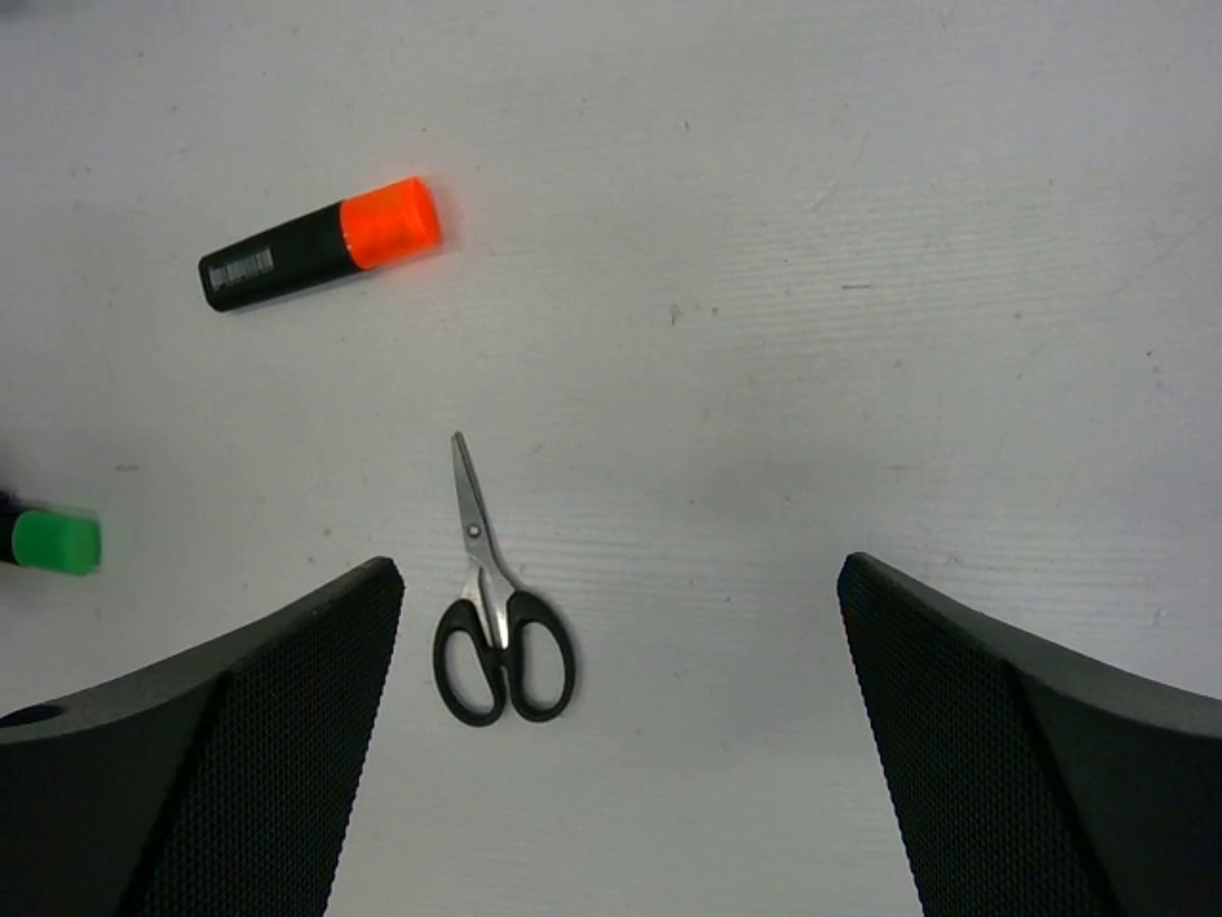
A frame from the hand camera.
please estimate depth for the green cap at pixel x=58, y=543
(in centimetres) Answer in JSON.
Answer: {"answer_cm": 33.1}
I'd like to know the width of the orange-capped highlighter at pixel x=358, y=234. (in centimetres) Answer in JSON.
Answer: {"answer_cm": 2.5}
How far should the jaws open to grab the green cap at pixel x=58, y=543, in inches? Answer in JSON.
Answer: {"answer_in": 1.0}
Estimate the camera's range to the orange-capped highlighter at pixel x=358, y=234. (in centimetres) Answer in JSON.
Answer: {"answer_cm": 27.9}
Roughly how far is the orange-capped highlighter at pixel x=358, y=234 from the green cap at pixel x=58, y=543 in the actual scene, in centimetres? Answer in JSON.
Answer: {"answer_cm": 20.2}
